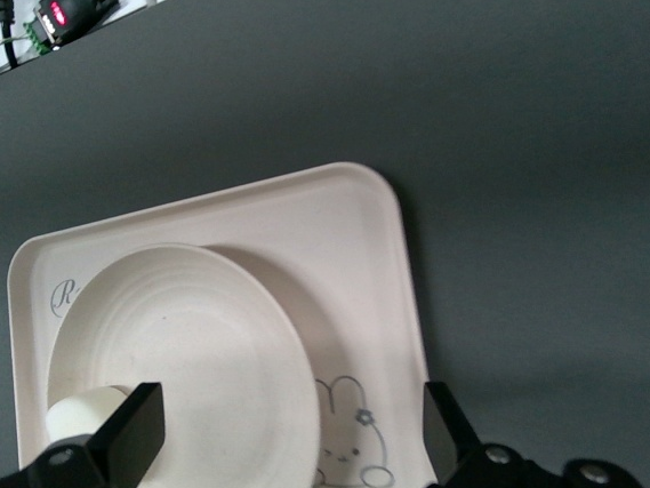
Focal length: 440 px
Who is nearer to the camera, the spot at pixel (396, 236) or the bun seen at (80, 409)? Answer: The spot at pixel (396, 236).
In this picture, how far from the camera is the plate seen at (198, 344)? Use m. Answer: ~0.294 m.
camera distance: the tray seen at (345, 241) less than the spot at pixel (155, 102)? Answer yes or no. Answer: Yes.
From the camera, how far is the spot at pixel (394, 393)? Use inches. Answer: ~9.9 in.
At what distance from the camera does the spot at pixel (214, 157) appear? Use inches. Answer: ~11.8 in.
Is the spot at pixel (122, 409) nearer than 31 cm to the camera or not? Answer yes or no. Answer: Yes.
